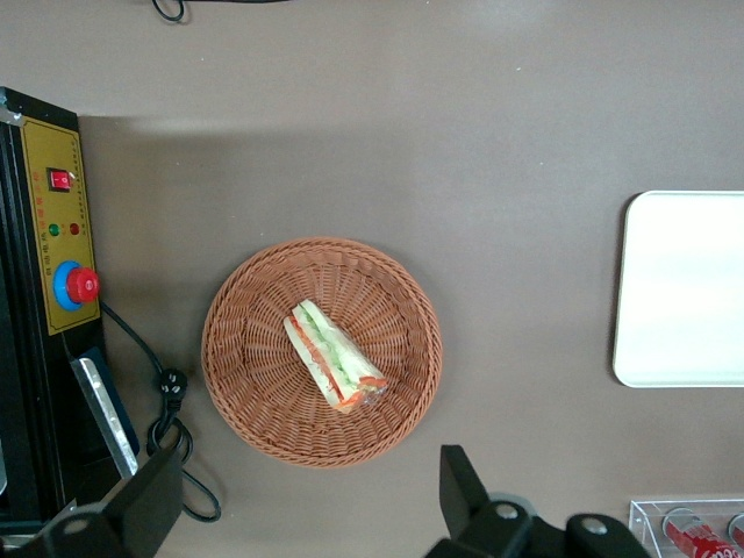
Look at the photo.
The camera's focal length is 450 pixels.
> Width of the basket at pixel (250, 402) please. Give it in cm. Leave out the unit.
29.3
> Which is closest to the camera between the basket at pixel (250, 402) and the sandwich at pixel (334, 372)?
sandwich
